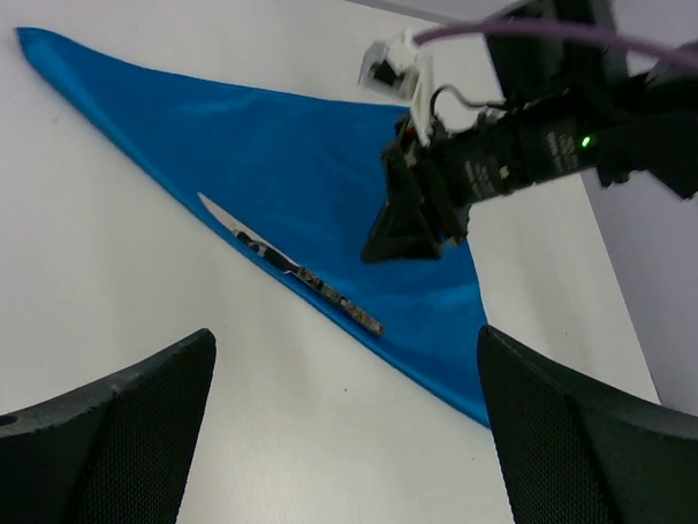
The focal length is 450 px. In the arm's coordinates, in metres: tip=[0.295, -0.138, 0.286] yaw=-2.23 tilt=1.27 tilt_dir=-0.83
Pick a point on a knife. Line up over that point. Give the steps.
Knife: at (288, 266)
Where the gripper would land: (188, 402)
Gap right in the picture ≈ 0.080 m
Gap up in the picture ≈ 0.134 m
Picture right, in the arm's axes = (cos(yaw), sin(yaw)) = (cos(-2.23), sin(-2.23)) = (-0.612, -0.790)
Picture up, in the arm's axes = (-sin(yaw), cos(yaw)) = (0.790, -0.612)
Move = gap right × picture right + gap up × picture up = 0.080 × (-0.612, -0.790) + 0.134 × (0.790, -0.612) = (0.057, -0.145) m
Target = tip + move = (0.295, -0.138) + (0.057, -0.145) = (0.352, -0.283) m
Distance to move = √(0.057² + (-0.145)²) = 0.156 m
Lined up before moving (within 0.02 m)? 0.156 ≥ 0.02, so no
